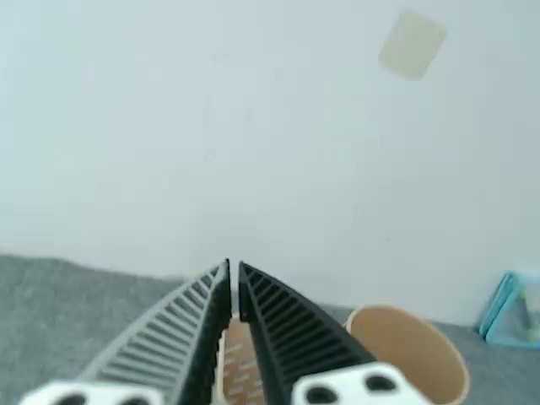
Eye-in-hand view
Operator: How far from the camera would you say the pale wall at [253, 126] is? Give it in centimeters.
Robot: 42.5 centimeters
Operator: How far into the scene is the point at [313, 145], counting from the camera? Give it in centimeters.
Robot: 44.0 centimeters
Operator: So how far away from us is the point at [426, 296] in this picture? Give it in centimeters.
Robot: 58.0 centimeters
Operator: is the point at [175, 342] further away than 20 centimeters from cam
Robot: no
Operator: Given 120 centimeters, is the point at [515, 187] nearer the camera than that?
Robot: yes
